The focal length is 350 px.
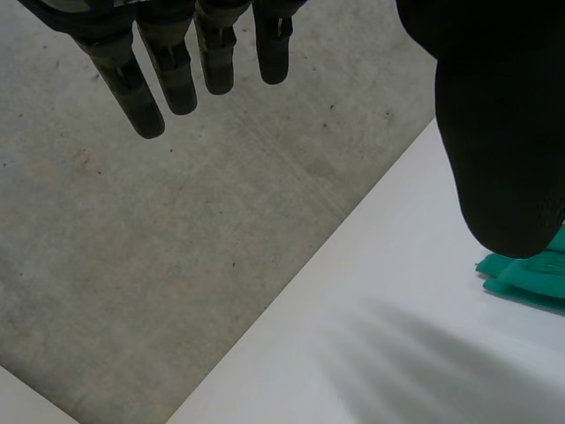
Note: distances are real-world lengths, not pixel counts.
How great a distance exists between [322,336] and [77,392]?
45.5 centimetres

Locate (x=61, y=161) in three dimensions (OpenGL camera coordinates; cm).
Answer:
(-36.6, 8.9, -56.7)

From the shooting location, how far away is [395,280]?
0.369 m

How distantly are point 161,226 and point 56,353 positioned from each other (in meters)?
0.268

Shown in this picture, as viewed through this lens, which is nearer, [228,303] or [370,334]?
[370,334]

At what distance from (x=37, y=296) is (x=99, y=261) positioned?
0.109 metres

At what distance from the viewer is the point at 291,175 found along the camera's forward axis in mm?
650

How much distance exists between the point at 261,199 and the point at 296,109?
7.11 inches

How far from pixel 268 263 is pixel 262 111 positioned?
0.280m

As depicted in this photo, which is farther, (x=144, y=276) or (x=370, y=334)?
(x=144, y=276)

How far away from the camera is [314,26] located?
25.88 inches

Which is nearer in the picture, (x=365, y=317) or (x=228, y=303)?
(x=365, y=317)

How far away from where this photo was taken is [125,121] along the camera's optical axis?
0.588 meters

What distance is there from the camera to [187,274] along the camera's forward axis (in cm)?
61.1

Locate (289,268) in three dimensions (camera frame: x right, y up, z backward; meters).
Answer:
(0.011, -0.101, -0.650)

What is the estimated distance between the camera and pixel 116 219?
0.586 metres

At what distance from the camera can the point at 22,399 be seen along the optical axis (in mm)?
520

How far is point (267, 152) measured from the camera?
64.0 centimetres

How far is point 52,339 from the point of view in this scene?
56.6 centimetres

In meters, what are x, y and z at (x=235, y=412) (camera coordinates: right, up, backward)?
(-0.060, -0.245, -0.428)

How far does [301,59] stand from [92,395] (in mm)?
700
